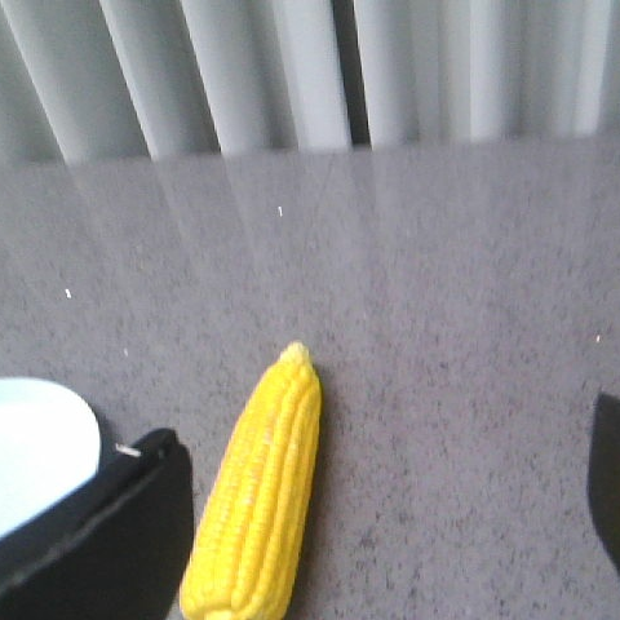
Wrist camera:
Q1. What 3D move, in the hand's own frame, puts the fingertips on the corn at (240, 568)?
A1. left by 2.5 in, down by 5.3 in, forward by 4.6 in

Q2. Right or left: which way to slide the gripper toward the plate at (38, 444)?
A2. left

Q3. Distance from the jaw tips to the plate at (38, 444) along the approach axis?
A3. 9.5 in

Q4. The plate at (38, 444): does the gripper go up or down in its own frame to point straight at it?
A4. down

